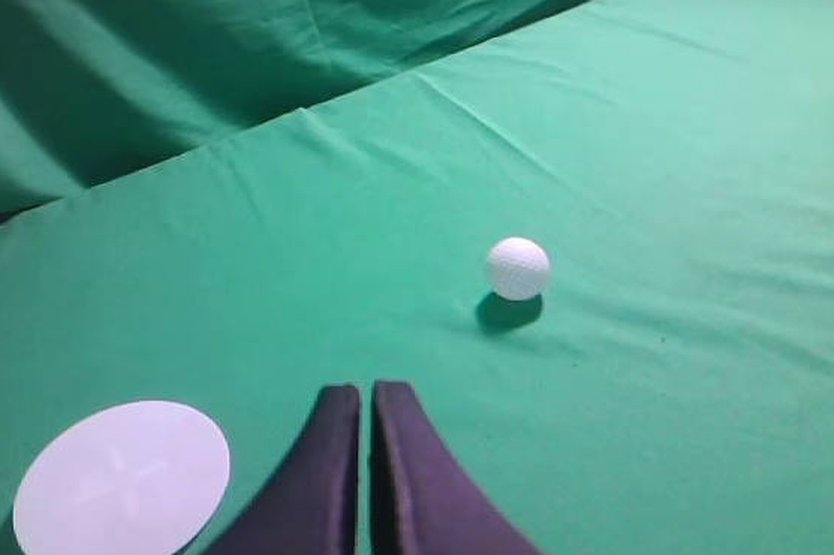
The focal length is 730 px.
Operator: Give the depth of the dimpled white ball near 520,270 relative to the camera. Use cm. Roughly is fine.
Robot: 45cm
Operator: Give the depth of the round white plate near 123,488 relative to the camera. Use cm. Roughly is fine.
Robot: 41cm
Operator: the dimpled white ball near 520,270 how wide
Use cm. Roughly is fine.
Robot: 4cm
